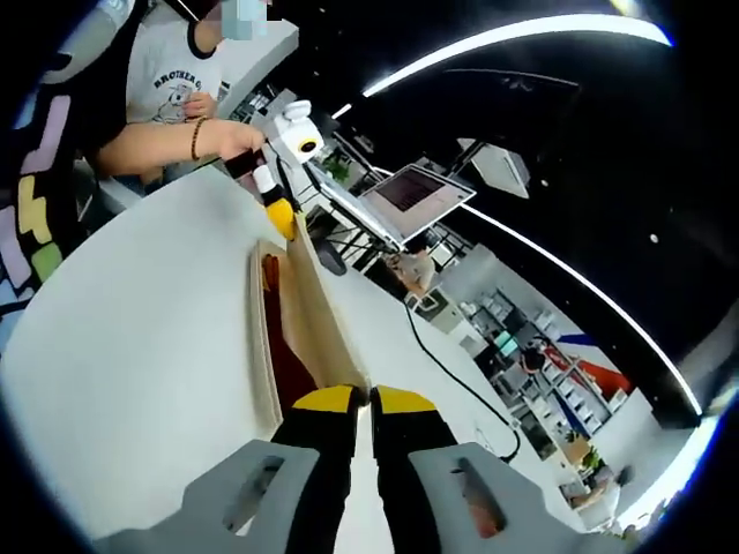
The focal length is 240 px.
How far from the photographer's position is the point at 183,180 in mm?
259

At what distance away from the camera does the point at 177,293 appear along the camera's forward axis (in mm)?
146

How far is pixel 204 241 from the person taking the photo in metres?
0.22

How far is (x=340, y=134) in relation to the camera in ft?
14.37

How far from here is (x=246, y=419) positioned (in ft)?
0.40

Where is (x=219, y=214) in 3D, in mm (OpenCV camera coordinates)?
(-204, -88, 288)

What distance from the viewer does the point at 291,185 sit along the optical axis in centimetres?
33.0

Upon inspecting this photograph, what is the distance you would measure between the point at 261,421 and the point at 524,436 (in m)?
0.95

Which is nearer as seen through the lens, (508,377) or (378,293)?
(378,293)

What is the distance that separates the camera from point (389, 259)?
92.41 inches

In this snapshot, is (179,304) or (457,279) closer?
(179,304)

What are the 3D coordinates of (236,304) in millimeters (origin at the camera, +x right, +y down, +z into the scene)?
(-117, 24, 197)

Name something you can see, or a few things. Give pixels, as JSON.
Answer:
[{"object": "cutlery case", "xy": [303, 335]}]

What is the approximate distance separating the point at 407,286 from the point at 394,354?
190.2 cm

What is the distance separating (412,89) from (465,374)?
12.135 feet

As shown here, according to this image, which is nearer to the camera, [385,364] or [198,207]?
[198,207]

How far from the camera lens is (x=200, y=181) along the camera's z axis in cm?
30.2

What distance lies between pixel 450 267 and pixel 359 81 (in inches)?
159.73
